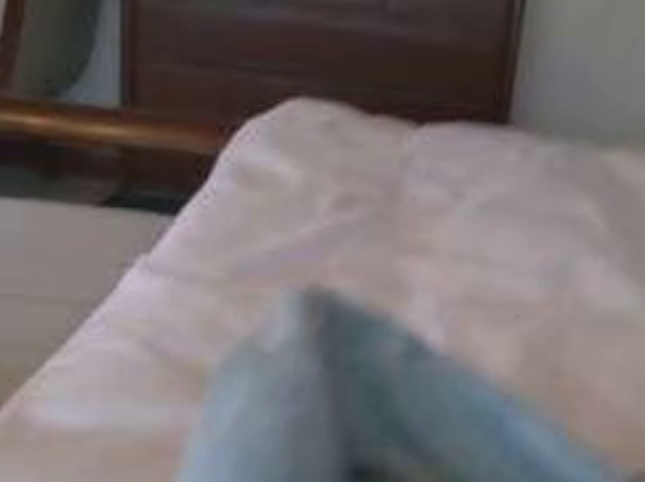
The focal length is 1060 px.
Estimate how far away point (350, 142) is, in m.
1.44
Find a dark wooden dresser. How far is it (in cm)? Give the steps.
Pixel: (251, 17)
Edge pixels: (124, 9), (515, 56)
Size in the image = √((515 - 124)² + (56 - 9)²) = 394 px
True size ≈ 113.5 cm
Distance from the camera = focal length · true size / size in the image = 1060 · 113.5 / 394 = 305.4 cm
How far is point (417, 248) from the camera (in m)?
1.05
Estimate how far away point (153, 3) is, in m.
2.99
